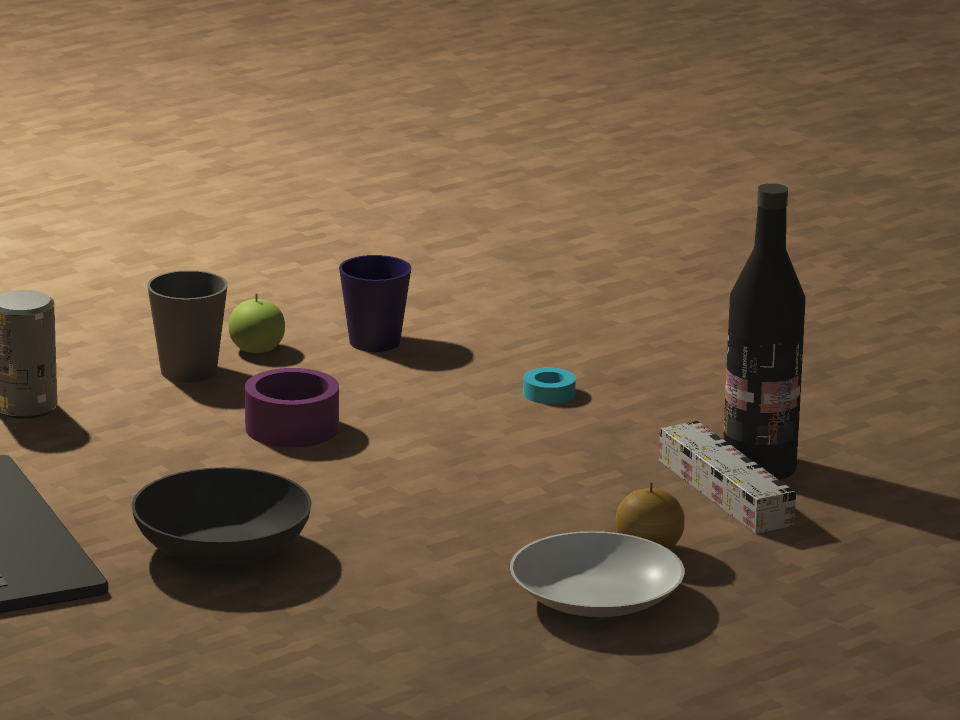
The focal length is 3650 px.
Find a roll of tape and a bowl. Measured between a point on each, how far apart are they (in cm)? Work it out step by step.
Roll of tape: at (549, 385), depth ~ 386.8 cm
Bowl: at (597, 573), depth ~ 348.0 cm
Difference in the image plane ~ 18.1 cm
Depth difference = 386.8 - 348.0 = 38.8 cm
Total distance = sqrt(difference in the image plane**2 + depth difference**2) = sqrt(18.1**2 + 38.8**2) = 42.8 cm
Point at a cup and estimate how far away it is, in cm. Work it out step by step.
Pixel: (375, 300)
Edge pixels: (375, 255), (375, 351)
Size in the image = 351 - 255 = 96 px
Actual size ~ 11.0 cm
Distance from the camera = focal length * actual size / size in the image = 3650 * 11.0 / 96 = 418.2 cm
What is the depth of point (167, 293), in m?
3.93
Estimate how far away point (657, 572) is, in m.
3.46
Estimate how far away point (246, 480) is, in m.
3.59
